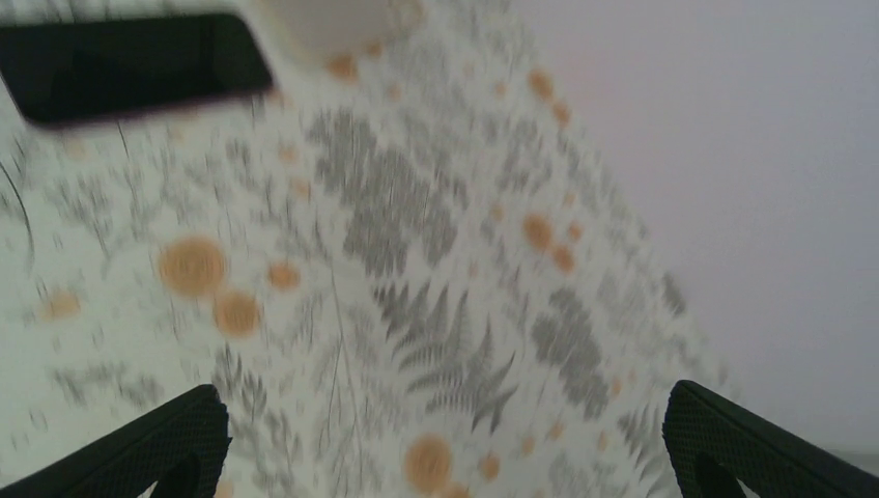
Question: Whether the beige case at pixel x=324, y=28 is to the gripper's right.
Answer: no

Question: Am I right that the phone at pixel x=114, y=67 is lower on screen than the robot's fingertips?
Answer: no

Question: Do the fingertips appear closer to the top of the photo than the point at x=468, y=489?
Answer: yes

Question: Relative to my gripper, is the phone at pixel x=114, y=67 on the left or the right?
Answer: left

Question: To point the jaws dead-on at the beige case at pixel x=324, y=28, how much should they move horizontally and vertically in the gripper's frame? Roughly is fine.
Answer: left: 11cm; up: 8cm

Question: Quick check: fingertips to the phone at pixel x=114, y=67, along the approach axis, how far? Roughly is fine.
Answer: 23cm

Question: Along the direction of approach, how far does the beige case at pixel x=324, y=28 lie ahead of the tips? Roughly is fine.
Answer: 34cm

